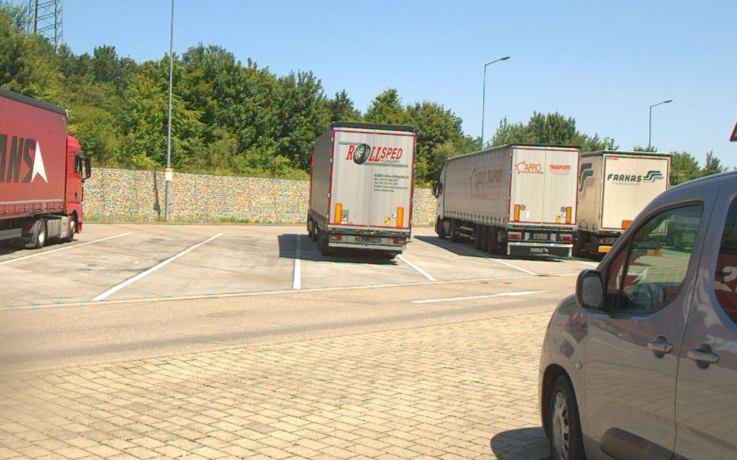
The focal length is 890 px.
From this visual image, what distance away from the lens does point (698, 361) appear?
151 inches

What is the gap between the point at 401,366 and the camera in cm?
843

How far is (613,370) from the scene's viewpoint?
15.2 feet

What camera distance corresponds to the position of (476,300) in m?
16.6

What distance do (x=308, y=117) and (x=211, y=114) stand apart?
8234 mm

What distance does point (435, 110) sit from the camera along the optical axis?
7376cm

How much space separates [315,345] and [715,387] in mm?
6134

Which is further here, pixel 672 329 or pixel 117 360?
pixel 117 360

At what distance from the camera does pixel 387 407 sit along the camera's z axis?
22.3 feet

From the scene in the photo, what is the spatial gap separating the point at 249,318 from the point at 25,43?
119 ft

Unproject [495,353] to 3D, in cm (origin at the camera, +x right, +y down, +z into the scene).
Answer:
(133, 124, 947)

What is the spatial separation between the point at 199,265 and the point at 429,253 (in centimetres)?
1224

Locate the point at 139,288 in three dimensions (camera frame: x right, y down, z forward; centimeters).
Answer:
(-448, 110, 1725)

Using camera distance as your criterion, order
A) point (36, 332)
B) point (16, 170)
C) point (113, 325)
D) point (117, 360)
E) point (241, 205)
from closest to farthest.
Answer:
point (117, 360) < point (36, 332) < point (113, 325) < point (16, 170) < point (241, 205)

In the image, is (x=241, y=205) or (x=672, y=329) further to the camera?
(x=241, y=205)

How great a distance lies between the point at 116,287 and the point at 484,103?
55.3m

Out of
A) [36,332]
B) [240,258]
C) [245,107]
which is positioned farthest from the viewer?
[245,107]

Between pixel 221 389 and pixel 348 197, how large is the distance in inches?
775

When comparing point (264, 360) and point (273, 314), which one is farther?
point (273, 314)

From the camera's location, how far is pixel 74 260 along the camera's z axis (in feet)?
73.5

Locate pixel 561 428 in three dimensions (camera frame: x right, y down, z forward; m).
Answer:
(1.19, 1.17, 5.61)

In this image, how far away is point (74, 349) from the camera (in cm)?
945

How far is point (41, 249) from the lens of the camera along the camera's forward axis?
2524 cm
